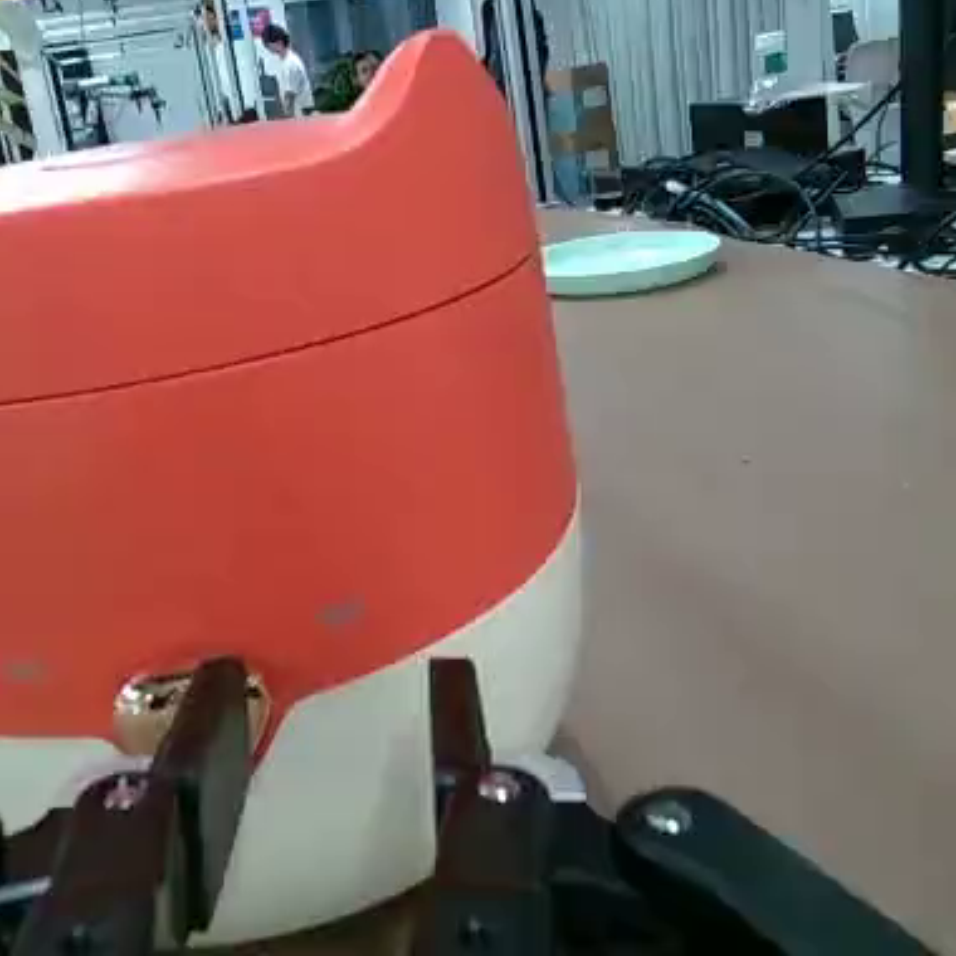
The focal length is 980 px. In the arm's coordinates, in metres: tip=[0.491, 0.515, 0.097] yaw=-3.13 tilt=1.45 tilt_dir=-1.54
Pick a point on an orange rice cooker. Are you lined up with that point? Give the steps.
Orange rice cooker: pixel (192, 544)
Where the gripper would land if lowered vertically: below the picture
Gap right in the picture ≈ -0.024 m
Gap up in the picture ≈ 0.016 m
Picture right, in the arm's axes = (cos(yaw), sin(yaw)) = (cos(-3.13), sin(-3.13)) = (-1.000, -0.012)
Picture up, in the arm's axes = (-sin(yaw), cos(yaw)) = (0.012, -1.000)
Move = gap right × picture right + gap up × picture up = -0.024 × (-1.000, -0.012) + 0.016 × (0.012, -1.000) = (0.024, -0.016) m
Target = tip + move = (0.491, 0.515) + (0.024, -0.016) = (0.515, 0.499) m
Length of the move = √(0.024² + (-0.016)²) = 0.029 m
Lined up (within 0.02 m)? 0.029 ≥ 0.02, so no
